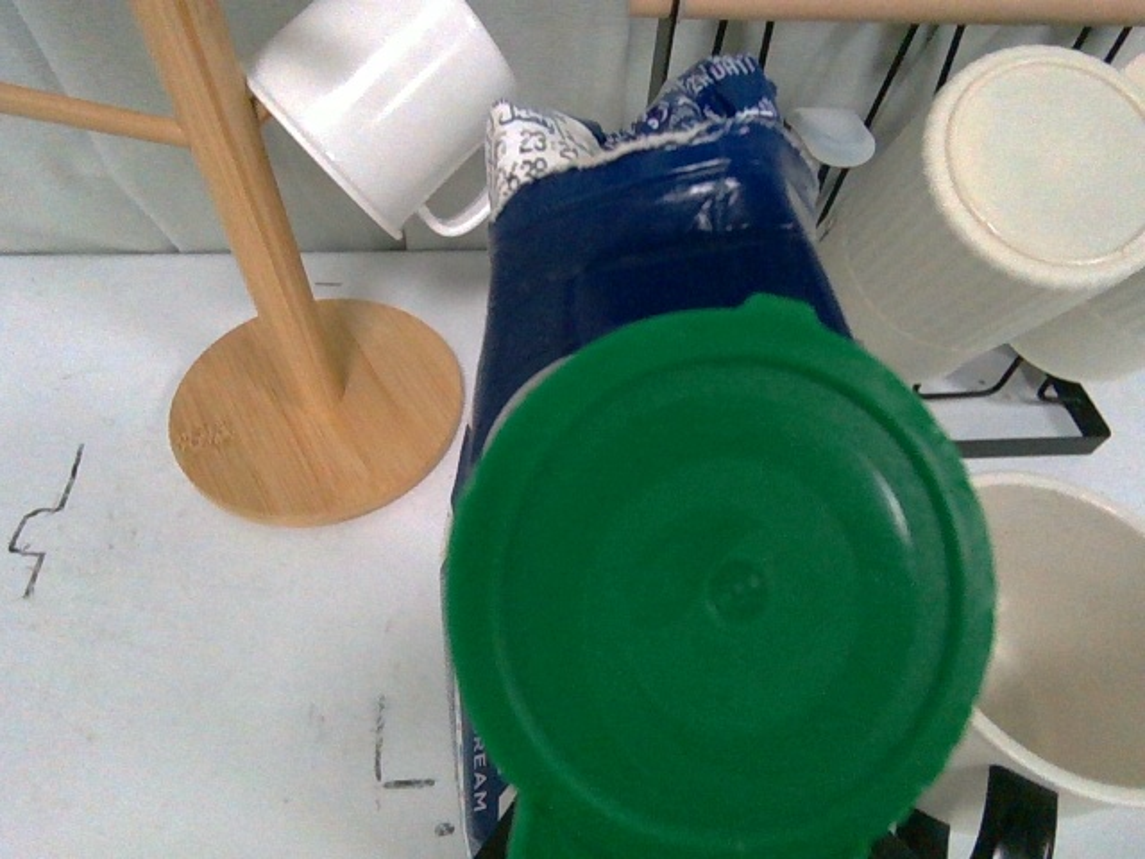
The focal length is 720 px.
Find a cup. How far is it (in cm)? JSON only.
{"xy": [999, 213], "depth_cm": 19.3}
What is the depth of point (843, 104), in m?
0.312
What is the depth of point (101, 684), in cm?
25.1
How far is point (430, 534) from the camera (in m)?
0.295
